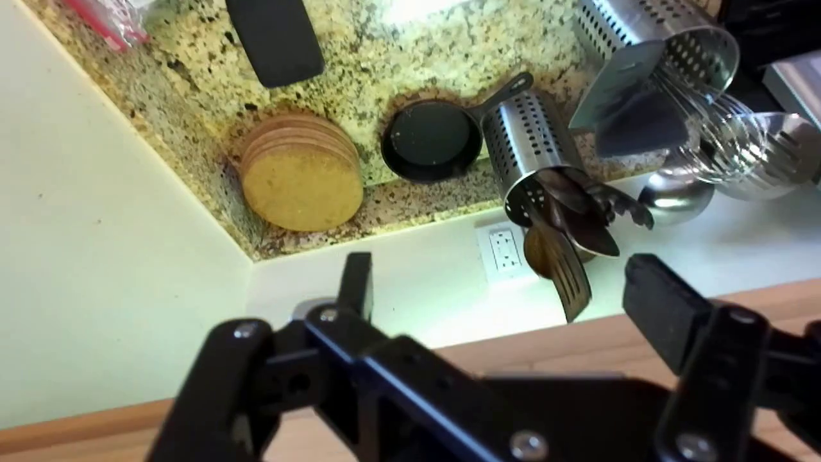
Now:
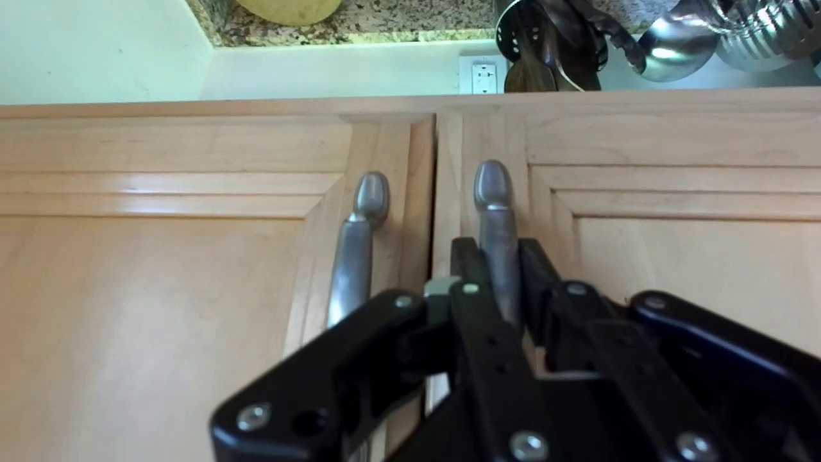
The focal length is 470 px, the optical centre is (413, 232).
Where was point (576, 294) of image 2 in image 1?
on the gripper
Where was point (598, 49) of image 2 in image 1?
[603, 209]
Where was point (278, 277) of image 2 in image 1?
out of view
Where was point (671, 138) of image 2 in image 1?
hidden
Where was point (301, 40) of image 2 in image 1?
[330, 241]
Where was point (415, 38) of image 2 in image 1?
[432, 220]
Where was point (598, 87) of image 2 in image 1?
[612, 243]
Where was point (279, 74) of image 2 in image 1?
[314, 276]
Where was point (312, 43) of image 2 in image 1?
[340, 241]
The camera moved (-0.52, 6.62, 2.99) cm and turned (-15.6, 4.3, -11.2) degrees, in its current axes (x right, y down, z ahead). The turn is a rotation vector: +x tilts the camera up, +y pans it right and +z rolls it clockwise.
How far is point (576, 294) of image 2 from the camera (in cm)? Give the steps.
Same point in image 1: it moves with the camera, so can't triangulate
Depth by eye ≈ 12.5 cm
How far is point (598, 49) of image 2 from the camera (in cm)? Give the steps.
Same point in image 1: (603, 209)
Lens distortion: small
With the camera's turn undone = (603, 209) rotated by (15.6, -4.3, 11.2) degrees = (583, 115)
Parallax in y = 115 - 49 = 66 px
Pixels from centre = 115 - 232 = -117 px
Depth = (focal length * move down - pixels from centre * move ahead) / parallax = (470 * 6.62 - (-117) * 2.99) / 66 = (3111.4 - (-349.83)) / 66 = 3461.23 / 66 = 52.4 cm
